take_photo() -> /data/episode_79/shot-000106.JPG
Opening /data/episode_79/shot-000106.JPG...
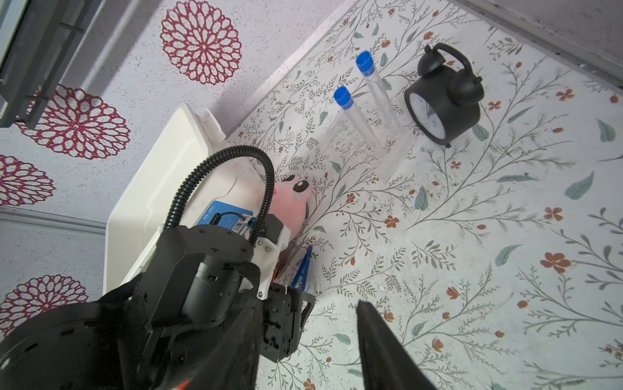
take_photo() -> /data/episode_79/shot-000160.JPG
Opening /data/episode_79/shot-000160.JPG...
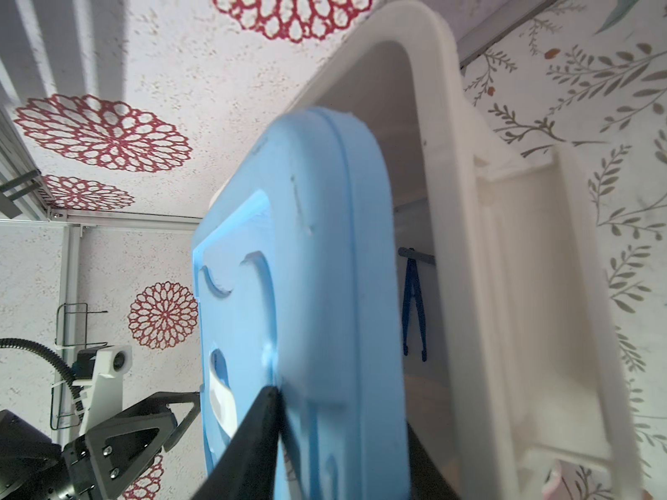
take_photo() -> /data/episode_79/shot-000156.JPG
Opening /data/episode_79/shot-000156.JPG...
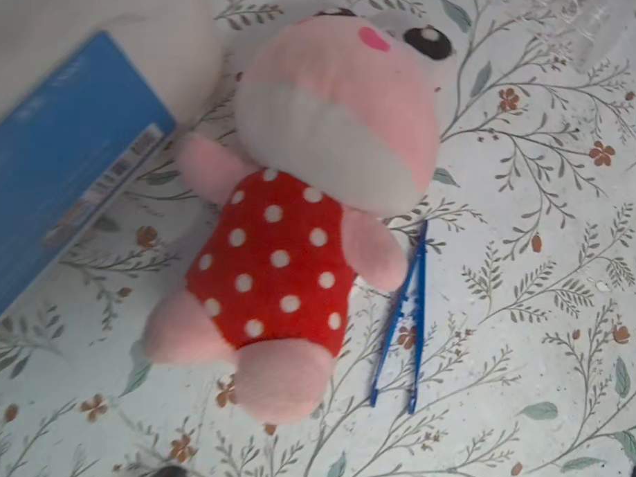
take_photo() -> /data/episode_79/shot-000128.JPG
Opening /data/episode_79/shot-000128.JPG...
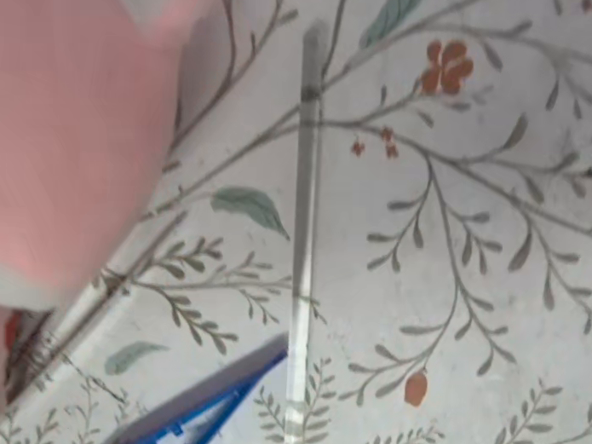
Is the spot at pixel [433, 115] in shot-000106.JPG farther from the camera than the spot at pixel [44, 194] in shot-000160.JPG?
nope

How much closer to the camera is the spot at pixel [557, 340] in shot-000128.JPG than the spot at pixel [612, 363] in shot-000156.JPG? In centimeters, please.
10

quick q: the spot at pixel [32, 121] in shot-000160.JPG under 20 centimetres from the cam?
nope

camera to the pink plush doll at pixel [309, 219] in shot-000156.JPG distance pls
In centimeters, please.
22

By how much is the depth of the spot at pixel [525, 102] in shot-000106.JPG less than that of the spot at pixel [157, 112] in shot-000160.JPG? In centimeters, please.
10

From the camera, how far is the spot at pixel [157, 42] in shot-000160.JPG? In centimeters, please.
27

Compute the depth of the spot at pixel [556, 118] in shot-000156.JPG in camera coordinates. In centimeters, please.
30

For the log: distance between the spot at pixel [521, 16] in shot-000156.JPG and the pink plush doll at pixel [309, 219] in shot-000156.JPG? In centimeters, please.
22

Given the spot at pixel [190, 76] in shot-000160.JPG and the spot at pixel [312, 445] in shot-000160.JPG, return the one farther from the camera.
spot at pixel [190, 76] in shot-000160.JPG

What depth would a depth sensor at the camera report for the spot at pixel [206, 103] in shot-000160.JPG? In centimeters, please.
36

